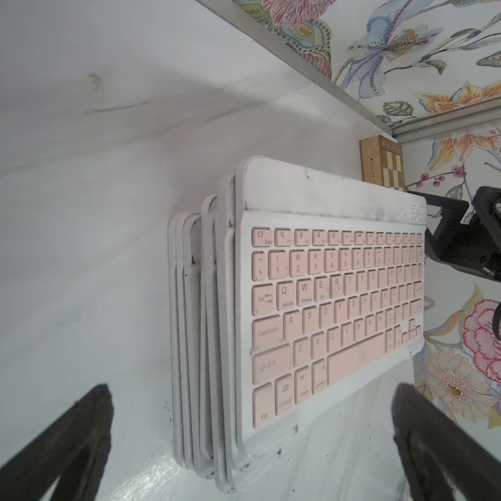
In this image, how far are the gripper's fingertips from the pink-keyed top keypad at pixel (x=331, y=308)?
A. 22.6 cm B. 10.8 cm
B. 10.8 cm
